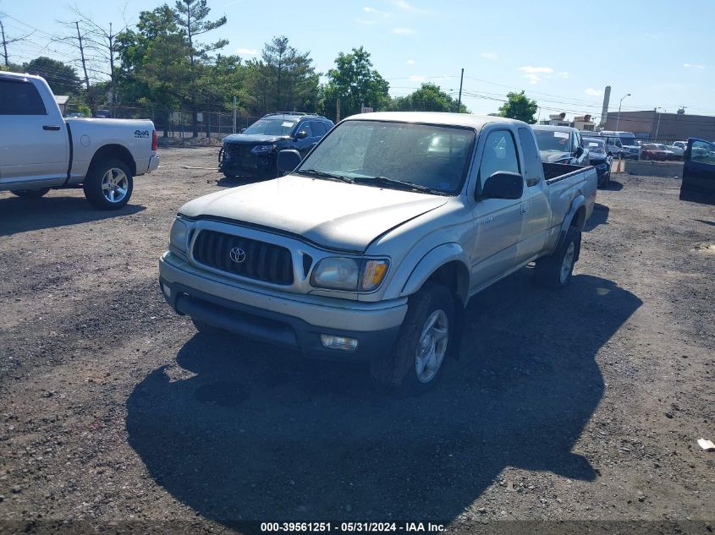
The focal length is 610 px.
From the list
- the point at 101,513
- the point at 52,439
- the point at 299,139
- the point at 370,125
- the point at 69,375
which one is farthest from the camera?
the point at 299,139

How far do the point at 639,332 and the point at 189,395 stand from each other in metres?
4.46

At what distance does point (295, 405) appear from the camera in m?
4.11

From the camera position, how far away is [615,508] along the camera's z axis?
10.8 ft

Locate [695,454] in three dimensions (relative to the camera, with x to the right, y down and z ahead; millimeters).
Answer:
(2175, 1201, 3928)

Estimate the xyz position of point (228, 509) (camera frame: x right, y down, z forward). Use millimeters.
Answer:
(-641, 1206, 3047)

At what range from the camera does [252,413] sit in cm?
396

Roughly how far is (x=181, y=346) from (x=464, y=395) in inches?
88.9

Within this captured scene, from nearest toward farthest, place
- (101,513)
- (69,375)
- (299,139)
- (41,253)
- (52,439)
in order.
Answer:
(101,513) < (52,439) < (69,375) < (41,253) < (299,139)

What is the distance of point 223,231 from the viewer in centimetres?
404

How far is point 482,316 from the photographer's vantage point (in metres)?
6.25

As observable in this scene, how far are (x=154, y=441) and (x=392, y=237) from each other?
1.87 metres

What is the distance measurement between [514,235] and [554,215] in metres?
1.34

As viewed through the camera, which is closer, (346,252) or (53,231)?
(346,252)

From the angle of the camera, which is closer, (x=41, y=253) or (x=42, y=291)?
(x=42, y=291)

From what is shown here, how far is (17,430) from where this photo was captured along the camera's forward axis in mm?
3582

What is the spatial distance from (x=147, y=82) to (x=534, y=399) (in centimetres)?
4170

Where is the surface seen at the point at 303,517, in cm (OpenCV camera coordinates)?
(-27, 124, 302)

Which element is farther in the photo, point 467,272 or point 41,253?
point 41,253

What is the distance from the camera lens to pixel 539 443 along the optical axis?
3.89 meters

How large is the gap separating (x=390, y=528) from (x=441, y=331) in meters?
1.73

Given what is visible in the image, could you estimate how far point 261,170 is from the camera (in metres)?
14.5

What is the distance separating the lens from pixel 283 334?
3797 millimetres
